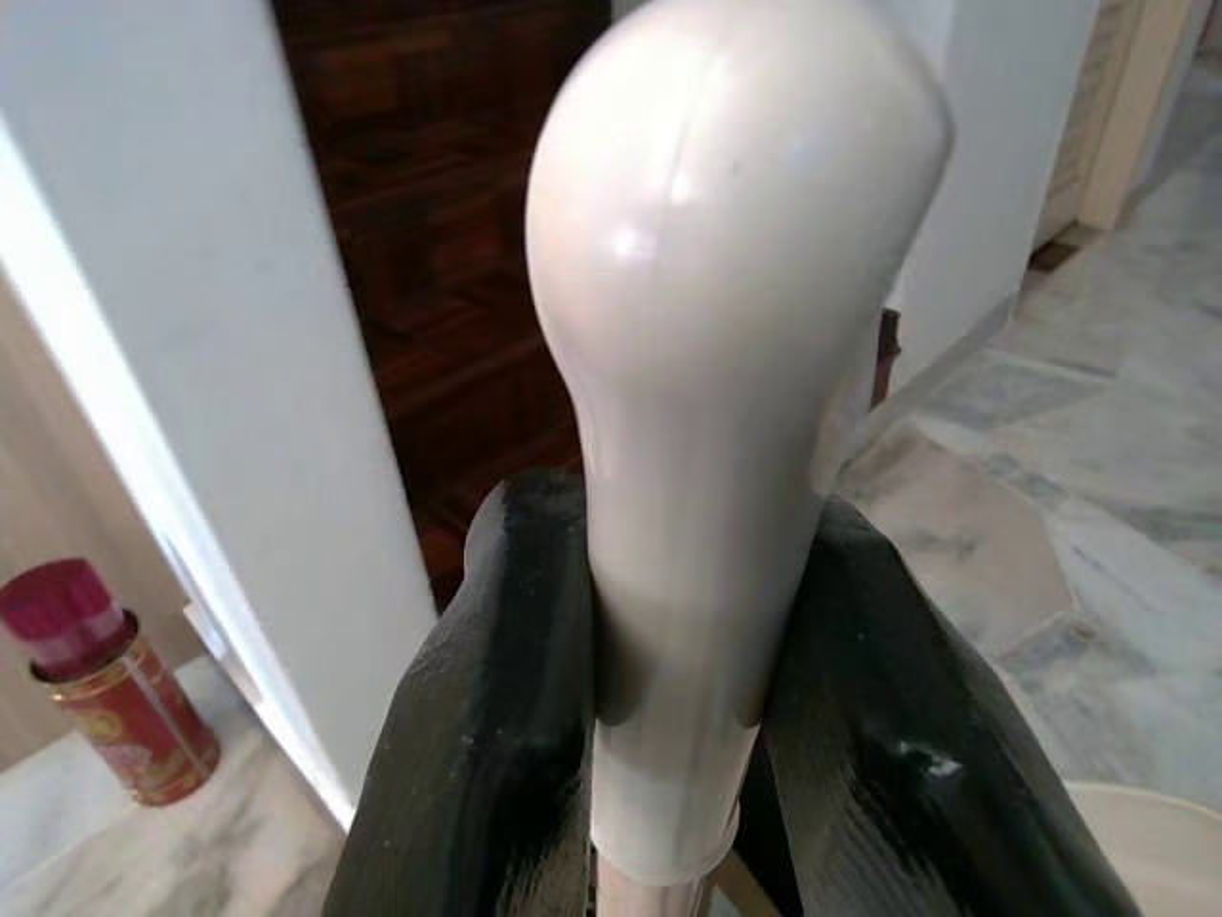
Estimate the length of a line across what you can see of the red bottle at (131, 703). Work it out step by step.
Real size: about 31.7 cm
Endpoints: (25, 574), (198, 785)
Size in pixels = sqrt((198 - 25)^2 + (785 - 574)^2) = 273 px
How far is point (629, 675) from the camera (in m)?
0.077
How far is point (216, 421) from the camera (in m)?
0.509
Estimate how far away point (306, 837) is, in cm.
87.9
